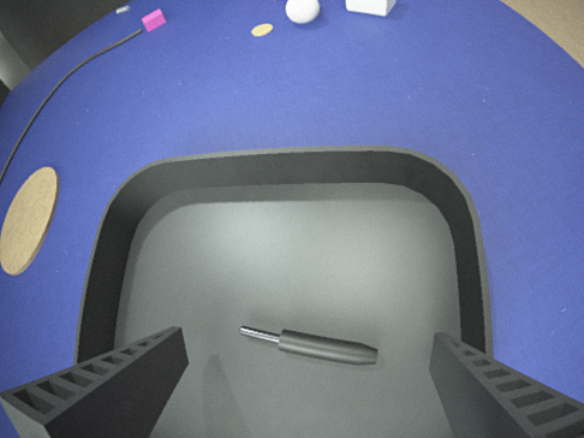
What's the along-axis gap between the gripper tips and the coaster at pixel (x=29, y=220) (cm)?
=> Approximately 6.2 cm
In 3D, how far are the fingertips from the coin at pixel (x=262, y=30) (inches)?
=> Approximately 9.7 in
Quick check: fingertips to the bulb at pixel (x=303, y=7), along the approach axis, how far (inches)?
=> Approximately 4.8 in
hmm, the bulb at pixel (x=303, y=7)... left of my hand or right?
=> Left
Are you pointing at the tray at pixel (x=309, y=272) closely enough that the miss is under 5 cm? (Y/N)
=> Y
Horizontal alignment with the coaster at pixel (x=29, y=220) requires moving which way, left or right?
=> Left
